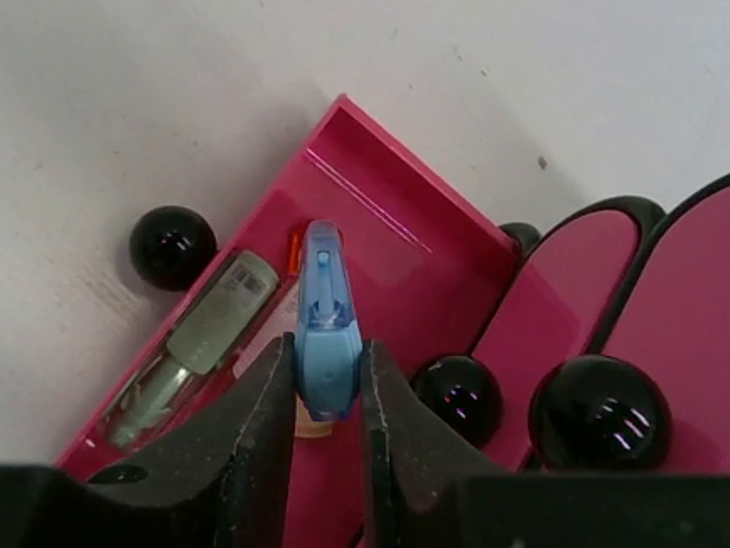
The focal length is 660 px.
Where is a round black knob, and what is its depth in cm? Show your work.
Position in the image: (601, 415)
Edge pixels: (530, 410), (670, 414)
Size in pixels = √((670 − 530)² + (414 − 410)²) = 140 px
Actual size ≈ 2.9 cm
Distance from the camera = focal length × actual size ÷ size in pixels = 660 × 2.9 ÷ 140 = 13.7 cm
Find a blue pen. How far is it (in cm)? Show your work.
Position in the image: (327, 327)
Edge pixels: (297, 321), (356, 321)
Size in pixels = 356 − 297 = 59 px
Actual size ≈ 1.2 cm
Distance from the camera = focal length × actual size ÷ size in pixels = 660 × 1.2 ÷ 59 = 13.4 cm
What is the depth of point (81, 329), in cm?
24.1
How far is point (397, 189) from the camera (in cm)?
27.9
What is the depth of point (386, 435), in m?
0.091
